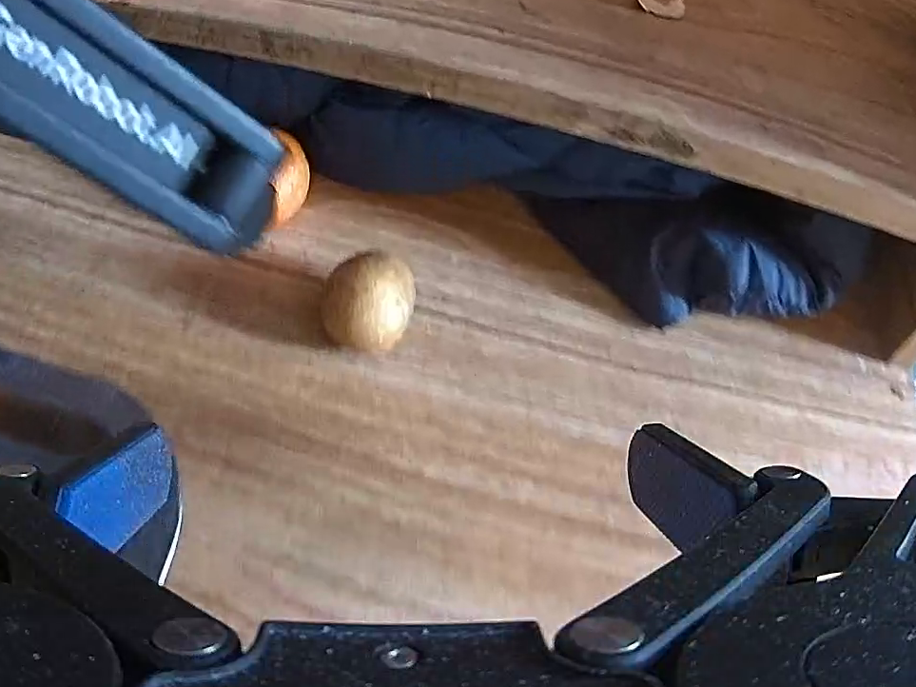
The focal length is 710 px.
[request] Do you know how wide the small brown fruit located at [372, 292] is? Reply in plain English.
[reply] Close to 24 millimetres.
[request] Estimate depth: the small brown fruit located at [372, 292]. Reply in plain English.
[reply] I'd estimate 187 millimetres.
